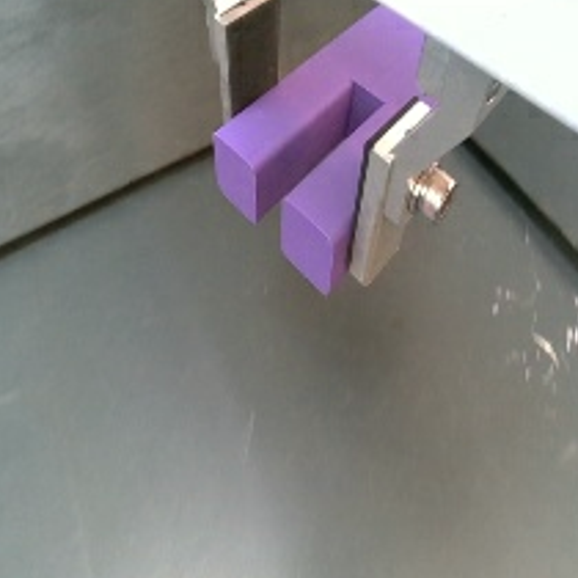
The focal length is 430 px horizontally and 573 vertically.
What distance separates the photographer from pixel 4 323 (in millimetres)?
216

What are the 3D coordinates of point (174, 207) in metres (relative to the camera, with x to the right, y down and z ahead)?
(-0.067, -0.036, 0.250)

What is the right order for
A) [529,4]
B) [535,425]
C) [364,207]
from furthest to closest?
[535,425] → [364,207] → [529,4]

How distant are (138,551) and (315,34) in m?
0.24

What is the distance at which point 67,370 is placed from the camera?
0.20 m

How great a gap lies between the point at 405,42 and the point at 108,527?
0.19 meters

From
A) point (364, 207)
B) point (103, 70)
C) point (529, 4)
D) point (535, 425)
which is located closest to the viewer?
point (529, 4)

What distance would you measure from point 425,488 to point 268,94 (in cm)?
13.2

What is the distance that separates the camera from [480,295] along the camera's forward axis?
0.714 feet

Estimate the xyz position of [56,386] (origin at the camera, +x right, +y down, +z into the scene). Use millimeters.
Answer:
(-110, 35, 200)

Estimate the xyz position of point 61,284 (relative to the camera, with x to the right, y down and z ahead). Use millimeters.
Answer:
(-122, -2, 227)

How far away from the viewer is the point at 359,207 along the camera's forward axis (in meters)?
0.13

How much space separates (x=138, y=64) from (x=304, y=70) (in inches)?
4.84

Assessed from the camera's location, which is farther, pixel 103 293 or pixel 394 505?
pixel 103 293

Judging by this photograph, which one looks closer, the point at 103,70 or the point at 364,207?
the point at 364,207

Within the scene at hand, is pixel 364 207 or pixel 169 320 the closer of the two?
pixel 364 207

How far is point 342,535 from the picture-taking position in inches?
6.66

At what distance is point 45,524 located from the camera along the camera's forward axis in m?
0.17

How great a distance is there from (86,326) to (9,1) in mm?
134

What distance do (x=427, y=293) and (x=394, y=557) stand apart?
0.318ft

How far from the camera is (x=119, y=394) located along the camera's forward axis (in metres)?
0.20

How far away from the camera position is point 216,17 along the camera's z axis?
0.447ft

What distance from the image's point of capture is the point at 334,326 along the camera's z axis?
0.695 ft
